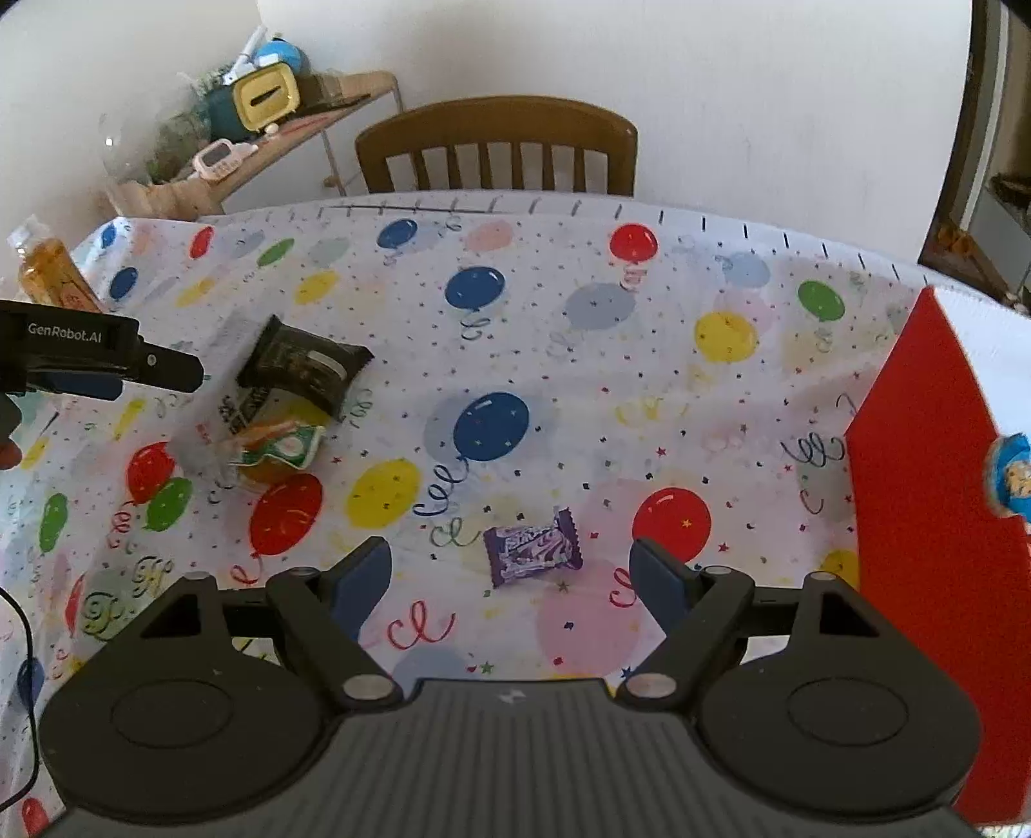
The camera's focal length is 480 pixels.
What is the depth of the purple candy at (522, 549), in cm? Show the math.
Physical span ≈ 4.1 cm
Endpoints: (488, 558), (578, 537)
Span in the image = sqrt((578 - 488)^2 + (558 - 537)^2) = 92 px
Depth = focal length * physical span / span in the image = 480 * 4.1 / 92 = 21.4 cm
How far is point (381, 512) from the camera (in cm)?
23.1
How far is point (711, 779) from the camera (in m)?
0.038
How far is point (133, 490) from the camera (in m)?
0.248
